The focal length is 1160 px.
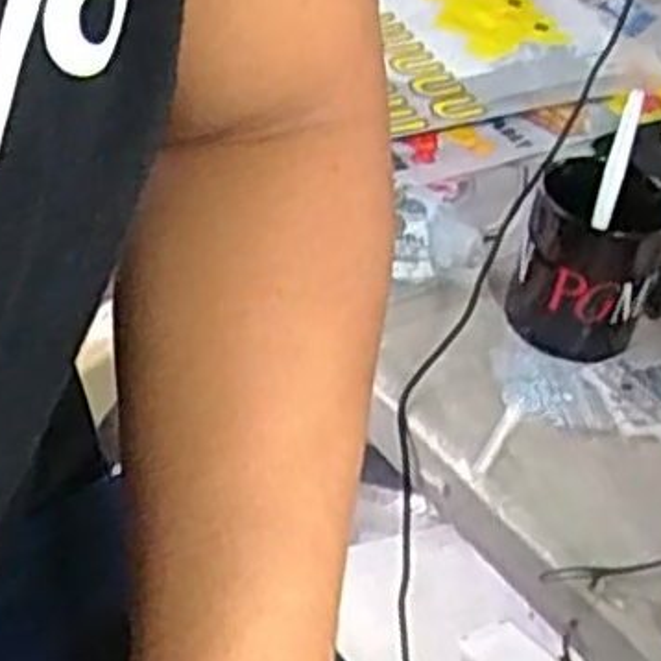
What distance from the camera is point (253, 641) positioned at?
0.988ft

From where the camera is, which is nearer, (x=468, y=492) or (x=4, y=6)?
(x=4, y=6)

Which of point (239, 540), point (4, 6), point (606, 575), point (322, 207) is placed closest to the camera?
point (4, 6)

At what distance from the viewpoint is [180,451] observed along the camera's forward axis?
0.324m

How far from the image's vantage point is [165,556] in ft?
1.029

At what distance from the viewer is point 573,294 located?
2.260 feet

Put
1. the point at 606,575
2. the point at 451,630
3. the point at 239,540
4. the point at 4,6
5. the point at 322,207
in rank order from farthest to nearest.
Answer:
the point at 451,630 → the point at 606,575 → the point at 322,207 → the point at 239,540 → the point at 4,6

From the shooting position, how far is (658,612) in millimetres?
562

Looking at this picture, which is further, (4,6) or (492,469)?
(492,469)

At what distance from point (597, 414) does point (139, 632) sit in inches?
16.63

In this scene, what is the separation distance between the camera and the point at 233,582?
1.003 ft

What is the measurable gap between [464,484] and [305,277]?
321 mm

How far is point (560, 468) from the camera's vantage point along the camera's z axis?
2.110 feet

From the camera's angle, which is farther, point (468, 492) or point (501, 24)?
point (501, 24)

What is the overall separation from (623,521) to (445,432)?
0.343 ft

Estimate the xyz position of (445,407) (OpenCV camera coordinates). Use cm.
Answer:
(6.5, 4.3, 65.7)

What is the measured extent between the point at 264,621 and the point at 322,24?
6.56 inches

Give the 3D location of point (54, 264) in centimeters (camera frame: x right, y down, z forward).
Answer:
(-6.5, -1.5, 27.0)

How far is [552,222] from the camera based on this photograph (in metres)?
0.690

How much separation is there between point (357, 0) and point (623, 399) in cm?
40.7

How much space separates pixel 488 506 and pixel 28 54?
1.478ft

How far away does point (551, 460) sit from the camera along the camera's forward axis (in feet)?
2.117

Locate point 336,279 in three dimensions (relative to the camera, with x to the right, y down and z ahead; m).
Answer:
(0.002, -0.015, 0.344)
